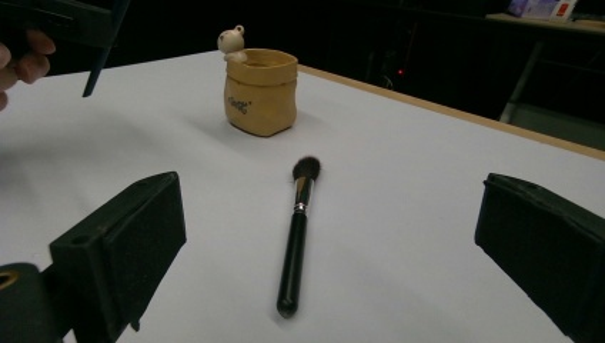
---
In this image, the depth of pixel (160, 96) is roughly 0.427 m.
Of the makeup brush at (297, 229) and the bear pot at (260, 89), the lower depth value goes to the makeup brush.
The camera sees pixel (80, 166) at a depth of 0.276 m.
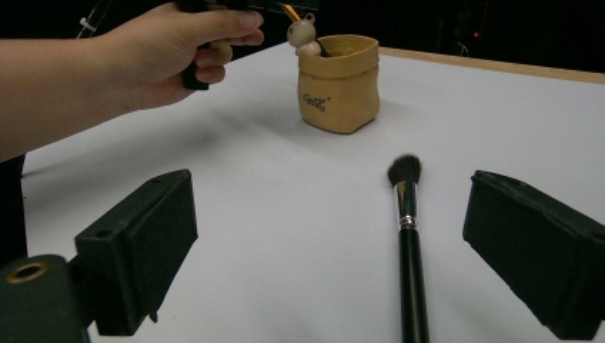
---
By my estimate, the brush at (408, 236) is 0.177 m from the camera.
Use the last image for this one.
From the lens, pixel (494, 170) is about 0.232 m away.
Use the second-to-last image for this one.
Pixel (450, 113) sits 0.482 m from the camera.
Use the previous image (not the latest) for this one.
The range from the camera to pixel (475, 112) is 1.666 m.
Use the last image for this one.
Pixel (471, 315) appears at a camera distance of 0.148 m.
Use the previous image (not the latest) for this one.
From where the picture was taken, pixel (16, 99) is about 0.384 m away.
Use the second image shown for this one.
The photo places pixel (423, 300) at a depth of 0.148 m.
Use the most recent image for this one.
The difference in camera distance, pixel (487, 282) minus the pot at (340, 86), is -0.118 m.
